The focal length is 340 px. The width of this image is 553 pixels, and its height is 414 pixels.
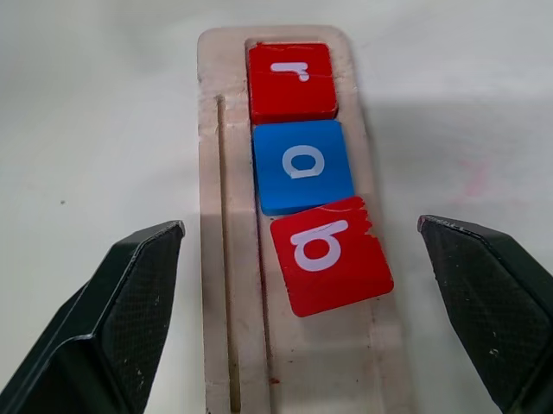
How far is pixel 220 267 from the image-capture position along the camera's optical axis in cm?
11.3

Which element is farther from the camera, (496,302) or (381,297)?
(381,297)

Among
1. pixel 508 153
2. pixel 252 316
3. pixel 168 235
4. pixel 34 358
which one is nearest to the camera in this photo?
pixel 34 358

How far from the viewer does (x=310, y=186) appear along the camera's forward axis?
4.55 inches

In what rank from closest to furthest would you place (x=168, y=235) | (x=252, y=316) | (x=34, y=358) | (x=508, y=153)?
(x=34, y=358), (x=168, y=235), (x=252, y=316), (x=508, y=153)

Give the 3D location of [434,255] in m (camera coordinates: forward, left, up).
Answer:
(0.095, -0.045, -0.014)

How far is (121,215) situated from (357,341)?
9.3cm

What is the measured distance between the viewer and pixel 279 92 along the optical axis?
0.125 meters

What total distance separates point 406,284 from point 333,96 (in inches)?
2.84

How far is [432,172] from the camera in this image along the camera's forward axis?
130 mm

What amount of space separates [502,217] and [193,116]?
12.4 centimetres

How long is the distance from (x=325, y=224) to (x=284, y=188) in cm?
2.0

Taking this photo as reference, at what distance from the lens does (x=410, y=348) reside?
4.27 inches

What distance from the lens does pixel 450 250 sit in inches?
3.40

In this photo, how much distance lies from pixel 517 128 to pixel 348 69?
73 mm

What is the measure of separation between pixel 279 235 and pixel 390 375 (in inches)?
2.16

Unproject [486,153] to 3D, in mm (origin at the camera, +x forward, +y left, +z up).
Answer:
(133, -85, 21)

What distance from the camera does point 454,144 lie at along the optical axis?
13.4 centimetres

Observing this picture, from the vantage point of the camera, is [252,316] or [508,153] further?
[508,153]

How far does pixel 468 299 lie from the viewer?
0.079m

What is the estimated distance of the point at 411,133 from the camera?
13.6 centimetres

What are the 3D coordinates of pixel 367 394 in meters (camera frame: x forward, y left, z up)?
(0.102, -0.029, -0.057)

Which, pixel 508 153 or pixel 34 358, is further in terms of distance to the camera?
pixel 508 153
